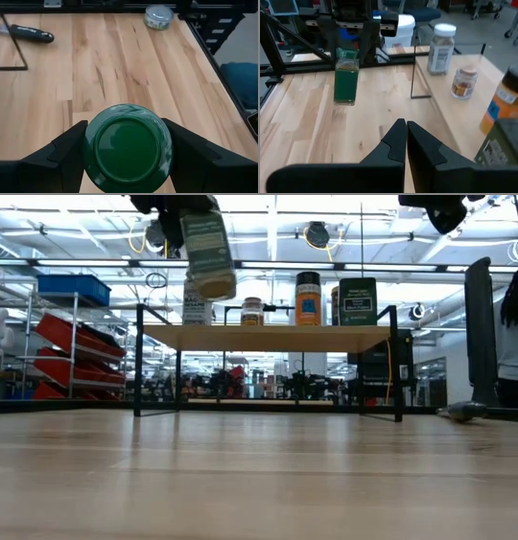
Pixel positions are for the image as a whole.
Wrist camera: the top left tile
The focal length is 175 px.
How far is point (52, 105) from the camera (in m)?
0.364
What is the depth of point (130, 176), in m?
0.074
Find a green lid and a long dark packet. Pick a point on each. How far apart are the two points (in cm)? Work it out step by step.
Green lid: pixel (128, 144), depth ≈ 7.8 cm
Long dark packet: pixel (30, 34), depth ≈ 44.8 cm
Gap in the image plane ≈ 27.7 cm
Depth gap = 44.8 − 7.8 = 37.0 cm
Straight-line distance = √(gap in the image plane² + depth gap²) = √(27.7² + 37.0²) = 46.2 cm
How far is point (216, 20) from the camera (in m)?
0.635
